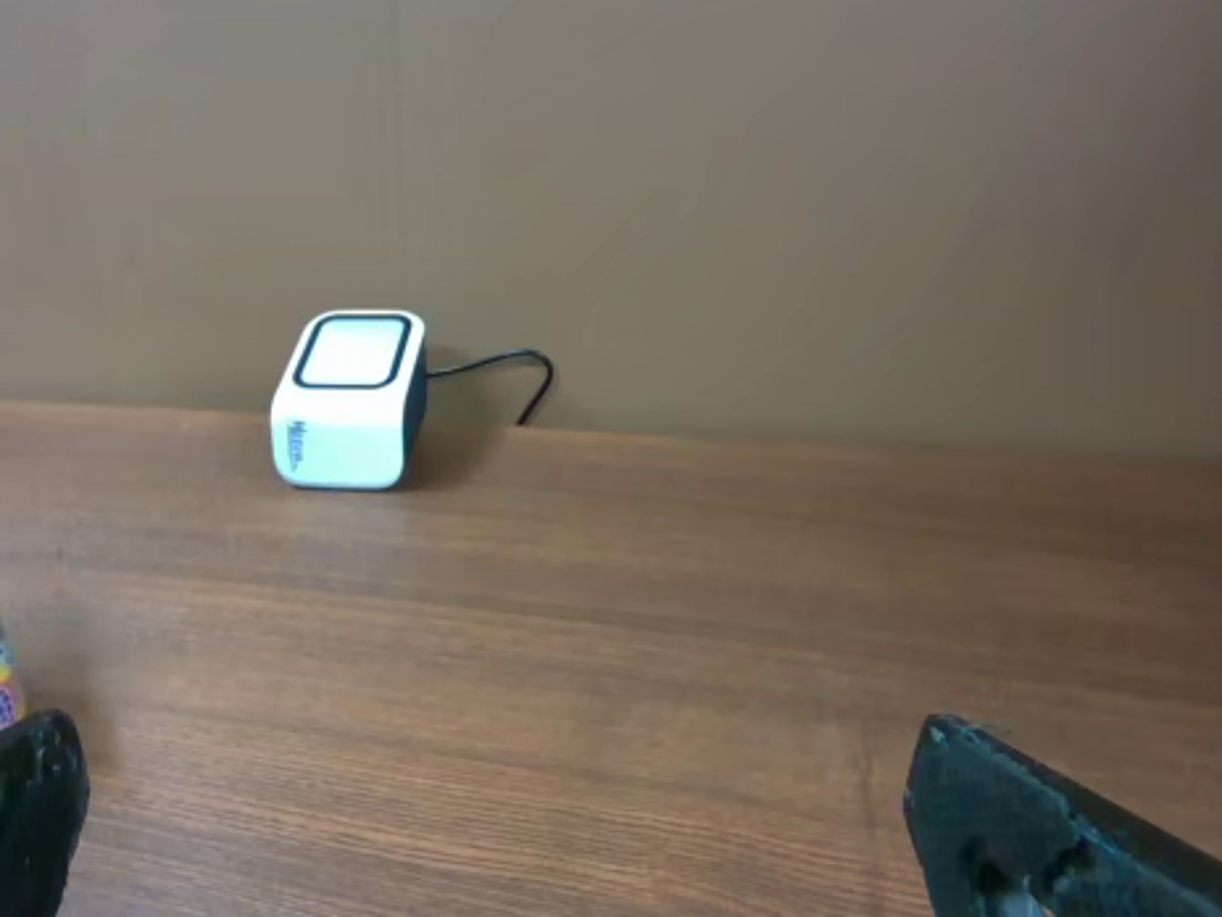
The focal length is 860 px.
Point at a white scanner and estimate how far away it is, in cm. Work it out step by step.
Position in the image: (351, 399)
Edges: (272, 400), (425, 400)
Size in the image = 425 - 272 = 153 px
True size ~ 10.0 cm
Depth = focal length * true size / size in the image = 860 * 10.0 / 153 = 56.2 cm
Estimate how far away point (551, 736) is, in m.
0.360
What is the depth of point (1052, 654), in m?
0.397
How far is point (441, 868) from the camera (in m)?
0.303
